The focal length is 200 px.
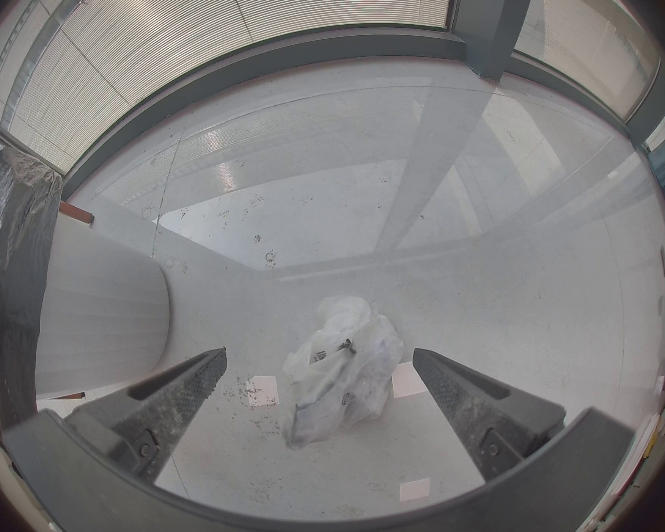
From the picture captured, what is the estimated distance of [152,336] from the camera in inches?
6.44

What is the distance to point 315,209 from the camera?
0.691ft

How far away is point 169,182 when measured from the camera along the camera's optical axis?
0.25 m

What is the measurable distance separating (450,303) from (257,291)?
194mm

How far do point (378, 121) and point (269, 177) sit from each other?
0.559ft

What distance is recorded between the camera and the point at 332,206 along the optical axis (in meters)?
0.21

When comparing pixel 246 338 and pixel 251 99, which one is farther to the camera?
pixel 251 99

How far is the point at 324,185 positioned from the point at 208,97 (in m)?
0.40

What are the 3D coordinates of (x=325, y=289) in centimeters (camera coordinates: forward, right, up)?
(19.0, -0.7, -2.3)

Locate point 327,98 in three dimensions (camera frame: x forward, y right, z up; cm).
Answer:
(25.5, -0.4, 26.8)

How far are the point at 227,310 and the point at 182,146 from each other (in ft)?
1.06

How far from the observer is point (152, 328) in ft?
0.54

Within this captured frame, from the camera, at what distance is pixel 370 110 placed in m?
0.24

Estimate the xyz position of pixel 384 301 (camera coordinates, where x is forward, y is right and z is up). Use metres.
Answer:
(0.183, 0.049, -0.034)

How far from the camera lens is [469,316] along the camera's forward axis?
0.559 feet

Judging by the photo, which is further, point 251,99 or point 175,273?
point 251,99

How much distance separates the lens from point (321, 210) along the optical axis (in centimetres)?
21.0

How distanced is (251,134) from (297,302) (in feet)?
0.86

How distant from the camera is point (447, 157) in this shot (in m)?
0.21

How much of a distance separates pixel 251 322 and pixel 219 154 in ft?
0.83

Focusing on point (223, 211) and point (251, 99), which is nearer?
point (223, 211)
